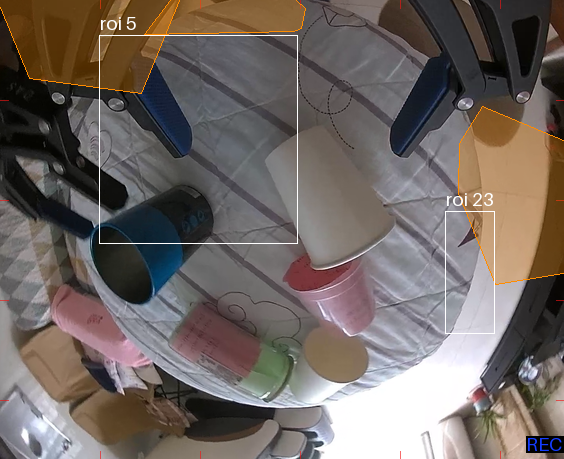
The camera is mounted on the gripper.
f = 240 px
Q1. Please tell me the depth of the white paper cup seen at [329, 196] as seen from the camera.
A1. 5.8 inches

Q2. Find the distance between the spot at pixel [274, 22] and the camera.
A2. 6.2 inches

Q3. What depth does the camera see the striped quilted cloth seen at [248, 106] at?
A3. 7.4 inches

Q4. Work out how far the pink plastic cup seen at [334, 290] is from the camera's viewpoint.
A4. 6.6 inches

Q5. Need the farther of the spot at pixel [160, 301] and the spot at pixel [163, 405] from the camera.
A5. the spot at pixel [163, 405]

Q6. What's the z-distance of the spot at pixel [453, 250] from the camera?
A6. 7.7 inches

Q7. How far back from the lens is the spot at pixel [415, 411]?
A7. 50.3 inches

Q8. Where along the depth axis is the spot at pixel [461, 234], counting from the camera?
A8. 7.5 inches

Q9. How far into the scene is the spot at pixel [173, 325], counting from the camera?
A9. 11.4 inches

